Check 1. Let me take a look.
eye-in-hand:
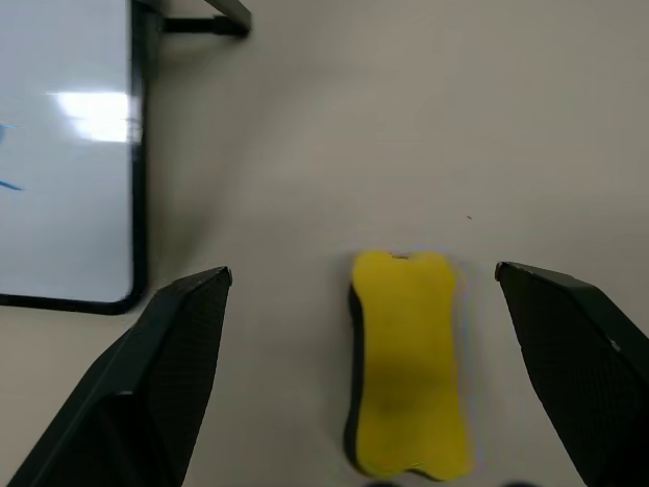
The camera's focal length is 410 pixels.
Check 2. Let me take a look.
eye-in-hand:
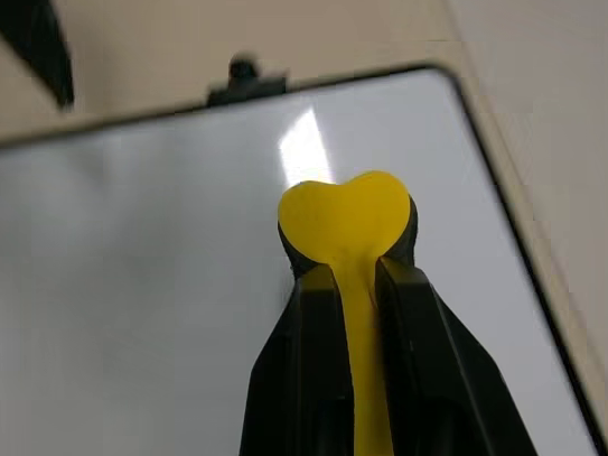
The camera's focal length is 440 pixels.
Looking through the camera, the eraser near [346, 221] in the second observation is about 10.9 centimeters away.
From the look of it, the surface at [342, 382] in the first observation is 15.1 centimeters from the camera.
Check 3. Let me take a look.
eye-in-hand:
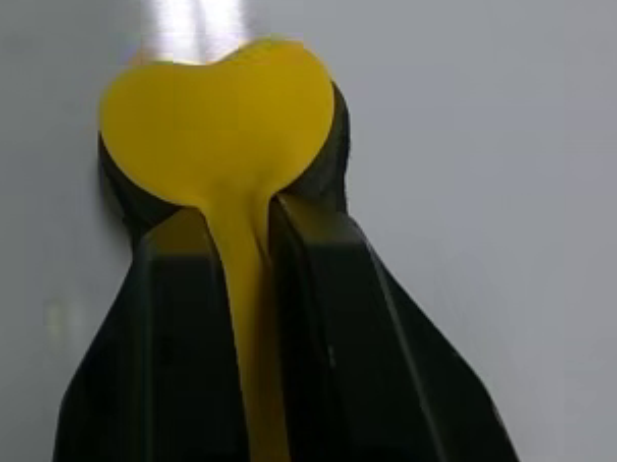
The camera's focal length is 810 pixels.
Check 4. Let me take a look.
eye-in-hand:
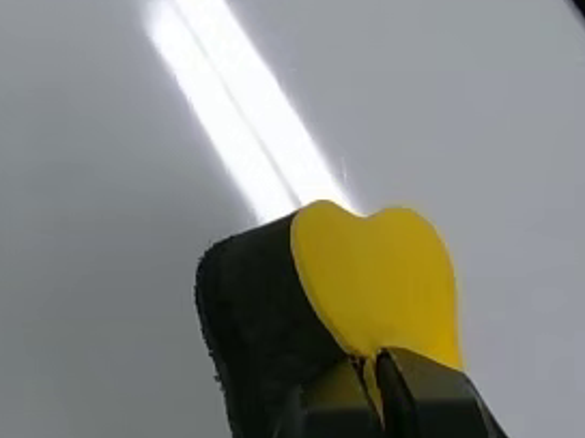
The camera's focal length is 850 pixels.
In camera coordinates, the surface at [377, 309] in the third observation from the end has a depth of 9.2 centimeters.
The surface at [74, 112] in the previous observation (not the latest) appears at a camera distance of 11.6 centimeters.
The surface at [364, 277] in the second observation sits 10.1 centimeters from the camera.
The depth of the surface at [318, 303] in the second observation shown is 7.7 centimeters.
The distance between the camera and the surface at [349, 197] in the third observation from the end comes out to 11.3 centimeters.
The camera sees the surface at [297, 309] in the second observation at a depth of 7.8 centimeters.
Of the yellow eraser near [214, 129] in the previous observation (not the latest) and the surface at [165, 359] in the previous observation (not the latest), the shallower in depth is the surface at [165, 359] in the previous observation (not the latest).
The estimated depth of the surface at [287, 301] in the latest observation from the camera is 11.3 centimeters.
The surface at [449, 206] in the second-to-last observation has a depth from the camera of 12.4 centimeters.
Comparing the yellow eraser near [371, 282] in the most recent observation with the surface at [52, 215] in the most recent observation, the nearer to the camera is the yellow eraser near [371, 282] in the most recent observation.
